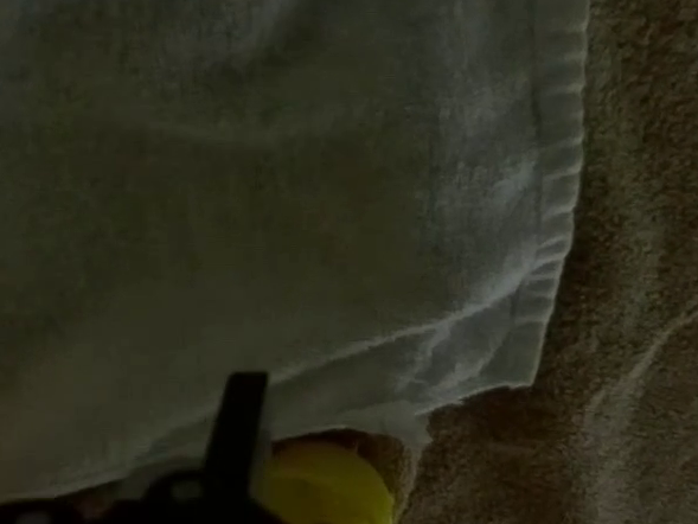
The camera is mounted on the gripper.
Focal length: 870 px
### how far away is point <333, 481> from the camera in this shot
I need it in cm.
30.6 centimeters

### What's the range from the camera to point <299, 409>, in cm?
30.1 centimeters

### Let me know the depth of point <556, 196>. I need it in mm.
290 millimeters

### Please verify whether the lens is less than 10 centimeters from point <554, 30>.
no

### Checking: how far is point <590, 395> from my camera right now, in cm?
36.9 centimeters

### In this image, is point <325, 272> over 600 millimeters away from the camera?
no

